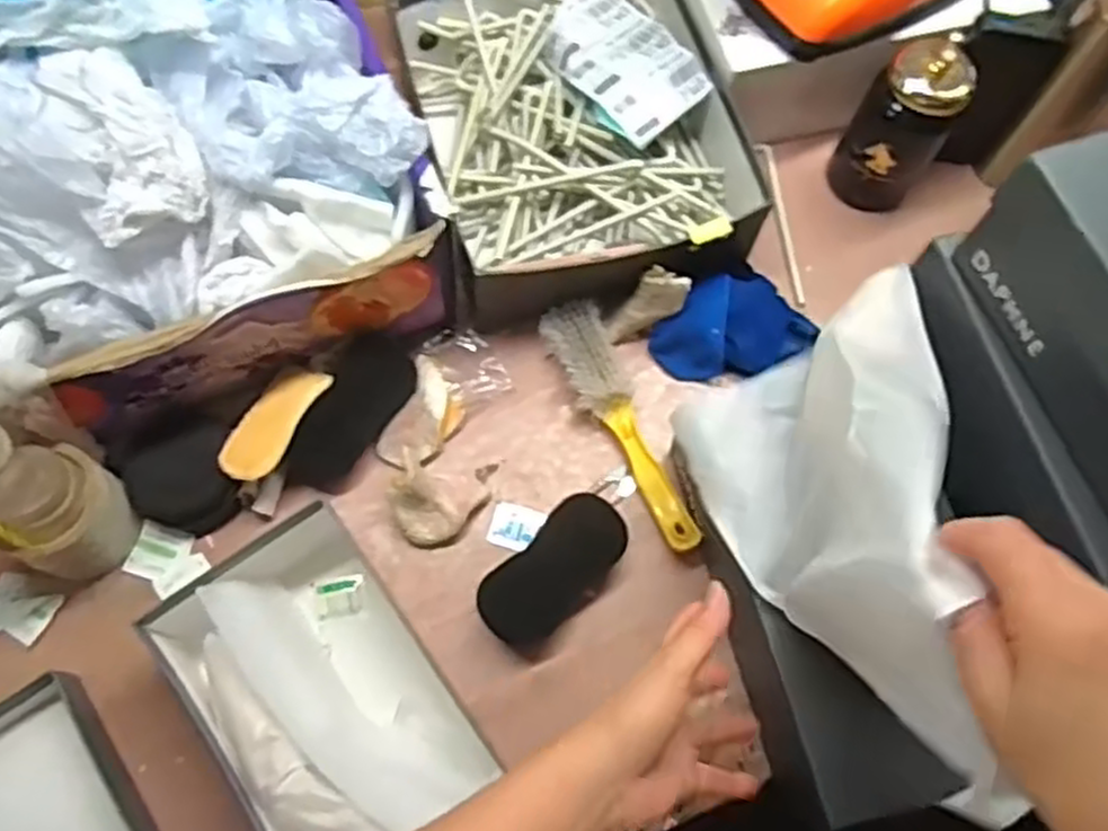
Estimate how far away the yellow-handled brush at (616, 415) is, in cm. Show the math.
Edge pixels: (562, 306), (678, 555)
Real span across the view ≈ 22.6 cm
Span in pixels = √((678 - 562)² + (555 - 306)²) = 275 px
Focal length ≈ 860 px
Depth = focal length × real span / span in pixels = 860 × 22.6 / 275 = 70.7 cm
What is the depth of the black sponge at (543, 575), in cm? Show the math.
Edge pixels: (490, 632), (617, 508)
Real span across the view ≈ 14.0 cm
Span in pixels = √((617 - 490)² + (632 - 508)²) = 177 px
Depth = focal length × real span / span in pixels = 860 × 14.0 / 177 = 68.0 cm
